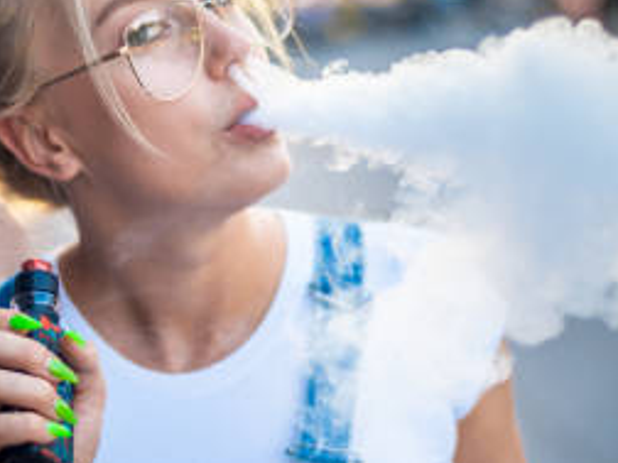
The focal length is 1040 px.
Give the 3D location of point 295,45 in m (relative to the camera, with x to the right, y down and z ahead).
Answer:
(-0.03, -0.40, 2.24)

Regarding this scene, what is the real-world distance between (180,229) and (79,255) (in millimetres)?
262

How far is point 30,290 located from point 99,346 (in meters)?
0.37

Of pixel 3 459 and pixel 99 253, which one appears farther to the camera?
pixel 99 253

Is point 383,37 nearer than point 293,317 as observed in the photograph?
No

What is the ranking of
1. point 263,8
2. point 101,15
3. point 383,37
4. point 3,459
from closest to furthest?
1. point 3,459
2. point 101,15
3. point 263,8
4. point 383,37

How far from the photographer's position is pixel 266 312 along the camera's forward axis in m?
1.85

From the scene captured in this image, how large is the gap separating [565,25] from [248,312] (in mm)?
726

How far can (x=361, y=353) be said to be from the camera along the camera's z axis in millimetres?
1778

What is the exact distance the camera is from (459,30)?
2596cm

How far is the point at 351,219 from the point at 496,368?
0.41m

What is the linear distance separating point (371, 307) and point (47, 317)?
2.17 ft

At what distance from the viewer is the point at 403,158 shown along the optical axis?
177cm

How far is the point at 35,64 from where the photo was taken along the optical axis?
1783 millimetres

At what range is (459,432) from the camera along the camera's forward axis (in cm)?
185

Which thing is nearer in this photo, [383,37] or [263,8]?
[263,8]

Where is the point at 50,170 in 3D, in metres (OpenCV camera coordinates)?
(-0.48, -0.11, 1.89)

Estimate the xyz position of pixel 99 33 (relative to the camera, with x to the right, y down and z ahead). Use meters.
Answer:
(-0.35, -0.33, 1.72)

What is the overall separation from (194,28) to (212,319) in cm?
51

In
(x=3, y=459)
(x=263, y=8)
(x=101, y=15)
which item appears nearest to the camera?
(x=3, y=459)

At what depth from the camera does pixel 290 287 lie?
1.87m

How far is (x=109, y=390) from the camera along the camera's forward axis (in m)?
1.73

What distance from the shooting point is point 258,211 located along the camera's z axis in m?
2.03
